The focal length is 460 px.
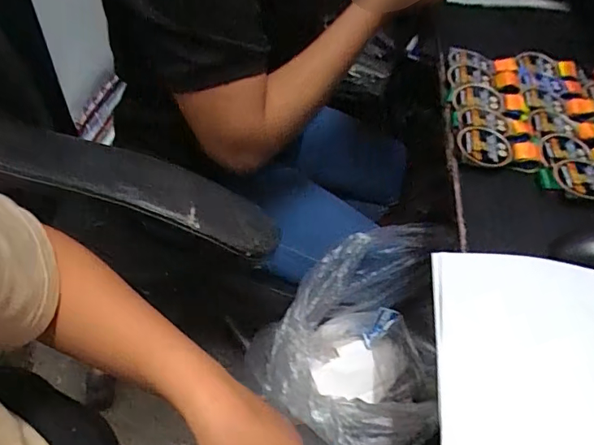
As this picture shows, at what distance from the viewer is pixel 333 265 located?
24.17 inches

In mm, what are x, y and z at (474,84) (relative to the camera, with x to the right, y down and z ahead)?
(246, -193, 670)

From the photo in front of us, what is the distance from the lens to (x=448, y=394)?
37.0 cm

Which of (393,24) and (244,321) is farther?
(393,24)

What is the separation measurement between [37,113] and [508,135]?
0.703 metres

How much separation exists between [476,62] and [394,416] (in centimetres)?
52.5

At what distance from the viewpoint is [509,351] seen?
0.399 meters

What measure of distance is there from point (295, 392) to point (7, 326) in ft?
1.117

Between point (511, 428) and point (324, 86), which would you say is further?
point (324, 86)

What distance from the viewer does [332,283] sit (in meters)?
0.601

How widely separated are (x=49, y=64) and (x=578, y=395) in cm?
76.2

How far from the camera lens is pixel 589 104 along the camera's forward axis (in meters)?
0.688

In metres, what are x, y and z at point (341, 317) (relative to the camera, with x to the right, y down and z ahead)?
(0.072, 0.155, 0.769)

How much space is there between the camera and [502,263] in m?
0.445

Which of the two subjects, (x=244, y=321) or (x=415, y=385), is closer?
(x=415, y=385)

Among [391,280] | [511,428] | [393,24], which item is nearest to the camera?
[511,428]

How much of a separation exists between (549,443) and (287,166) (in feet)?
1.868

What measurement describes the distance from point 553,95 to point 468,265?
383mm

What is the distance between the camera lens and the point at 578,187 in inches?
21.47

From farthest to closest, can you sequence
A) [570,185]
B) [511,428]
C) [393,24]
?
[393,24] > [570,185] > [511,428]

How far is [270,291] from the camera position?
0.716 m

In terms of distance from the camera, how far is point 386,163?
1.019m

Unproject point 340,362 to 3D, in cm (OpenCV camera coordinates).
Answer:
(6.6, 21.9, 73.3)
